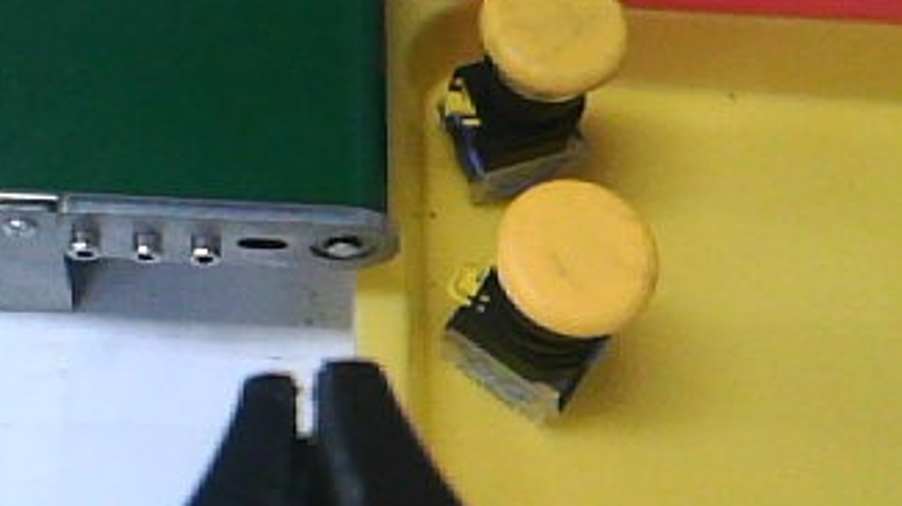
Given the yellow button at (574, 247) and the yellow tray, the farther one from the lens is the yellow tray.
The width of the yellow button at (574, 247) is 3.6 cm.
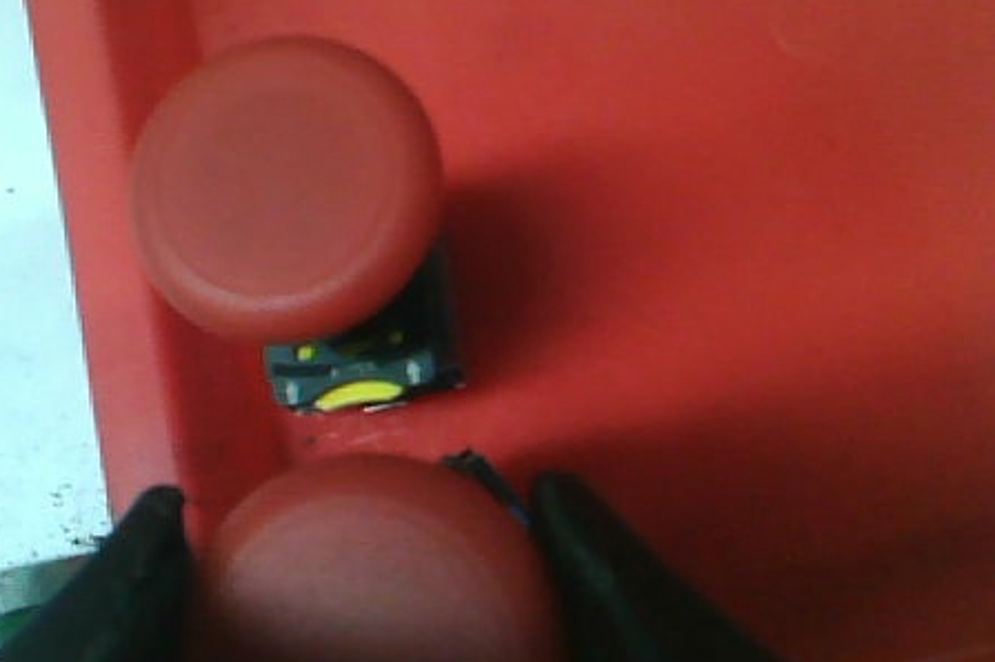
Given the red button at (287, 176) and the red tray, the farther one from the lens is the red tray.
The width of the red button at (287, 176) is 3.8 cm.
